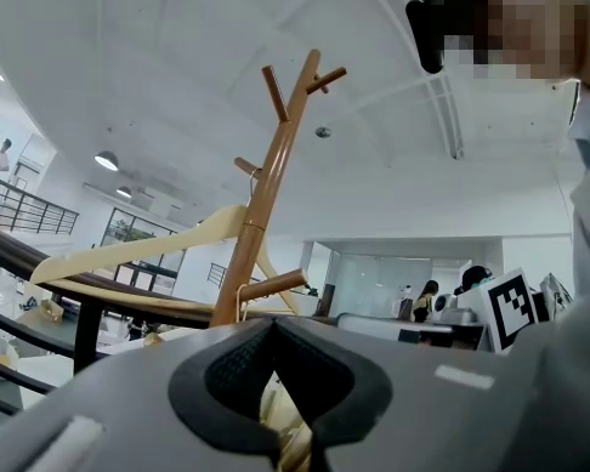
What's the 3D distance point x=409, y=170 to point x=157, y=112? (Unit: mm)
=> I get 4872 millimeters.
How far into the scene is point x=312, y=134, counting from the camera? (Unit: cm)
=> Depth: 299.0 centimeters.
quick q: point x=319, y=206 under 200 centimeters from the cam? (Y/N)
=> N
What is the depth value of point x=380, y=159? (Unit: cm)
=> Depth: 312.5 centimeters.
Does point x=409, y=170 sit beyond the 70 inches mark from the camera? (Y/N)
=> Y
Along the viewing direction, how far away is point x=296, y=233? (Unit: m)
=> I'd estimate 4.174 meters.
